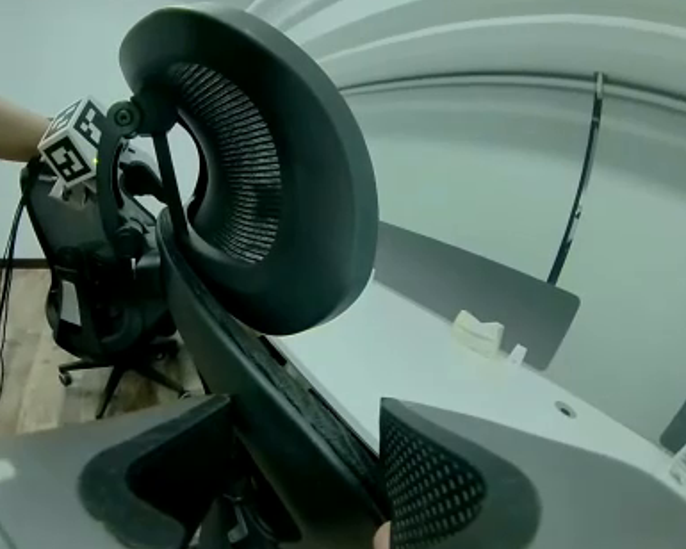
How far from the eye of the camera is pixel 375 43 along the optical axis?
114.6 cm

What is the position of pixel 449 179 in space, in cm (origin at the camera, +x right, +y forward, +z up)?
(48.0, 114.1, 41.9)

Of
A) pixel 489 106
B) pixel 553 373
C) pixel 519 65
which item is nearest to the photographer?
pixel 553 373

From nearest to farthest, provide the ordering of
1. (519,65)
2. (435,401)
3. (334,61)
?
(435,401) → (519,65) → (334,61)

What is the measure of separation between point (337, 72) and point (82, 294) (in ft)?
5.449

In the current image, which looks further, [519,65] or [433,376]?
[519,65]

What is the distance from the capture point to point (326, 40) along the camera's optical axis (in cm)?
126.6

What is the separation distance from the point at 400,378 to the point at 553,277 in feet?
2.518

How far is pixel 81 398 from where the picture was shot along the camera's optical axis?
821 mm

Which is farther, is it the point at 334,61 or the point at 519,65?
the point at 334,61

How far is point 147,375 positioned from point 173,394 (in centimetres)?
16.1

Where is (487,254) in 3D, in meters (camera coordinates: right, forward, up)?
(0.591, 1.055, 0.082)

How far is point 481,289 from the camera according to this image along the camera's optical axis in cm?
79.3

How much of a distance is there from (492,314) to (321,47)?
1693 millimetres

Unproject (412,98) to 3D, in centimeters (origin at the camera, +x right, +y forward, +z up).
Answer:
(37.1, 122.8, 88.6)

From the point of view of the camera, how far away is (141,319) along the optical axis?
2.504 ft

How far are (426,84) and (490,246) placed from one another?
83.8 centimetres

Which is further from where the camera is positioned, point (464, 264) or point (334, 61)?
point (334, 61)

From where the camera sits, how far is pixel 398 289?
102.2 centimetres

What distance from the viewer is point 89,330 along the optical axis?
0.664 metres

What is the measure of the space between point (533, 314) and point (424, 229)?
66.4 cm

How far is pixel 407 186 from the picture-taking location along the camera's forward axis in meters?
1.298

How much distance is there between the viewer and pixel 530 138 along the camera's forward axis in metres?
0.888
